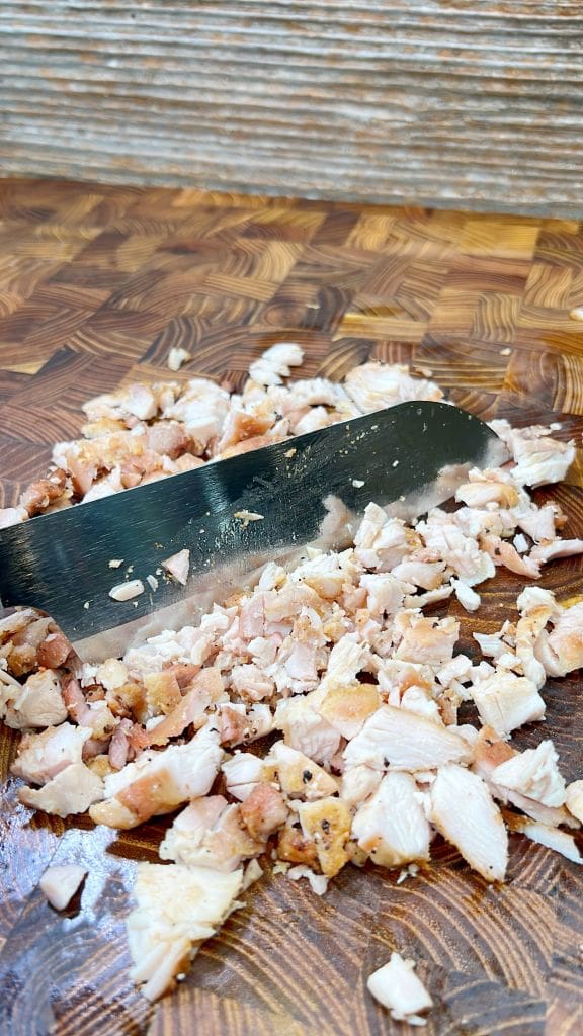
How far into the scene is the small chicken crumb seen at x=401, y=990, counting from the camera?
Options: 31 centimeters | 50 centimeters

31 centimeters

How far into the scene is the browned chicken piece seen at x=327, y=832, counting from the camera?
Options: 33 centimeters | 19 centimeters | 11 centimeters

33 centimeters

How far into the scene is the point at x=392, y=738, counting from the camera?
Options: 20 centimeters | 35 centimeters

35 centimeters

How far into the scene is the chicken piece seen at x=174, y=919, counting from the camera?
Options: 32 centimeters | 15 centimeters

32 centimeters

How far into the scene is the point at x=294, y=613, counting from the camera?
Options: 27 centimeters | 38 centimeters

38 centimeters

How far into the scene is the point at x=102, y=482, counting from the camera?
Options: 43 centimeters | 28 centimeters

43 centimeters

distance from camera to the point at x=247, y=626?
Options: 38 centimeters | 26 centimeters

38 centimeters

Can you measure the browned chicken piece seen at x=327, y=832 to the chicken piece seen at x=174, y=919?
Options: 6 centimeters | 4 centimeters | 9 centimeters | 3 centimeters

4 centimeters

